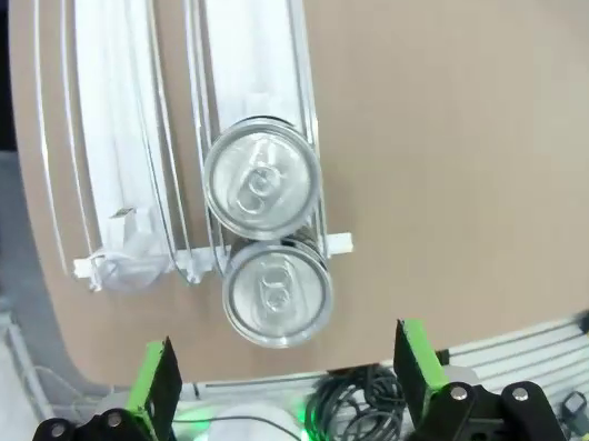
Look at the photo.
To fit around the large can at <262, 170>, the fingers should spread 5.5 centimetres.
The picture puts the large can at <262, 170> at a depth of 18.2 centimetres.
